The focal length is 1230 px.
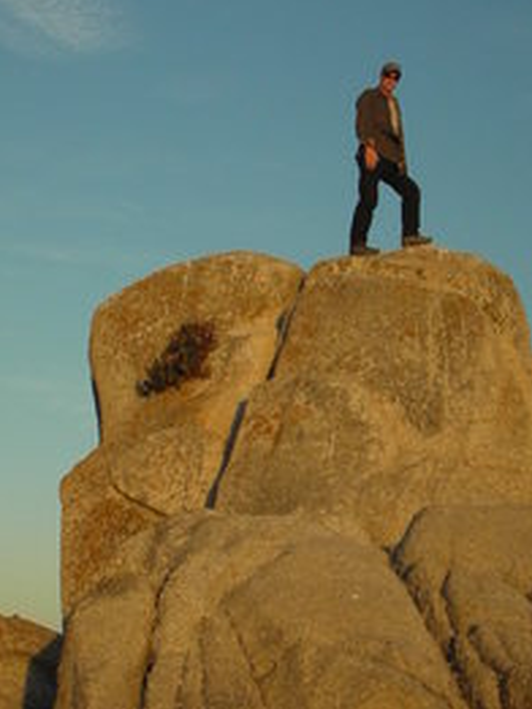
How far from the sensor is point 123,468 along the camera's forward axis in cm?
1941

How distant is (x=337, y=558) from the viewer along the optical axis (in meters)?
12.7

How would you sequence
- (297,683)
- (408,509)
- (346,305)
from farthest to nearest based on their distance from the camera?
(346,305)
(408,509)
(297,683)

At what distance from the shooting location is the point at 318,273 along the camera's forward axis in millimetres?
19469

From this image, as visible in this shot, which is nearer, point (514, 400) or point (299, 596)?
point (299, 596)

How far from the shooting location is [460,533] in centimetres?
1344

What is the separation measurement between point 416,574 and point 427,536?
571 mm

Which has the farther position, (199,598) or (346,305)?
(346,305)

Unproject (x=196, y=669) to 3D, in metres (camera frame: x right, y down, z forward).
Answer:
(-0.65, 2.96, 11.67)

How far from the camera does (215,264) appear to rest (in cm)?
2092

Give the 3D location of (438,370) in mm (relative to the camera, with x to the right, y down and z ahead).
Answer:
(2505, 239, 17879)

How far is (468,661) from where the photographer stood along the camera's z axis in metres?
11.7

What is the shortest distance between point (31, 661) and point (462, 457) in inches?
331

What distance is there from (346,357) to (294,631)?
23.7 feet

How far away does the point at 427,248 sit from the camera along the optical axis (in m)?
19.2

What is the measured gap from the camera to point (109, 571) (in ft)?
44.4

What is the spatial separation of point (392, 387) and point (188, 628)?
6613mm

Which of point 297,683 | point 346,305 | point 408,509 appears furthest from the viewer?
point 346,305

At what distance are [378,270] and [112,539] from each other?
19.3ft

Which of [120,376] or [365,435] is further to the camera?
[120,376]

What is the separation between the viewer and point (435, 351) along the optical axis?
59.0 ft

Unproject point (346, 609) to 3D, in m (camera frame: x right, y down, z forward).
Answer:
(0.77, 2.43, 11.80)

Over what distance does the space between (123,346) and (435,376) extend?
6151 mm
